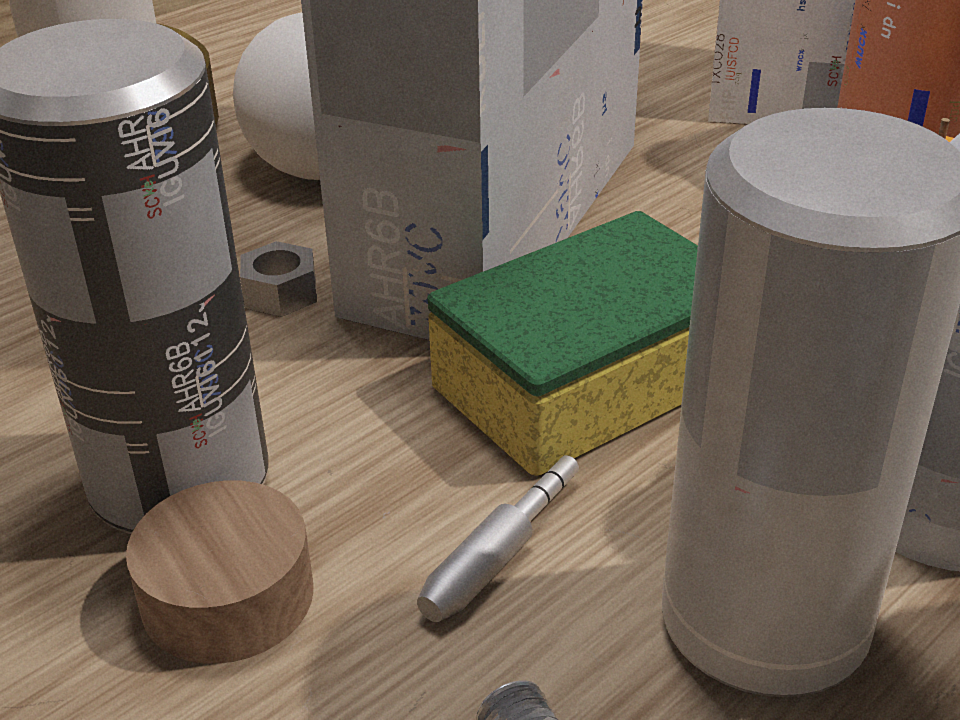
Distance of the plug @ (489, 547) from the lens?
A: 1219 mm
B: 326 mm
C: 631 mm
B
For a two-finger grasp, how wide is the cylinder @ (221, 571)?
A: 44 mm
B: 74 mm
A
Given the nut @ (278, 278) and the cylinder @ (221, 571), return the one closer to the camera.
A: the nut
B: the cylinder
B
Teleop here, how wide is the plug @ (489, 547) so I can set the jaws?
12 mm
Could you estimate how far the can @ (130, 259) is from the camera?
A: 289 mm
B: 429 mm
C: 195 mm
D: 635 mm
A
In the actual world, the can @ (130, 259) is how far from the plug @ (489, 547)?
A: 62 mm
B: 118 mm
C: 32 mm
B
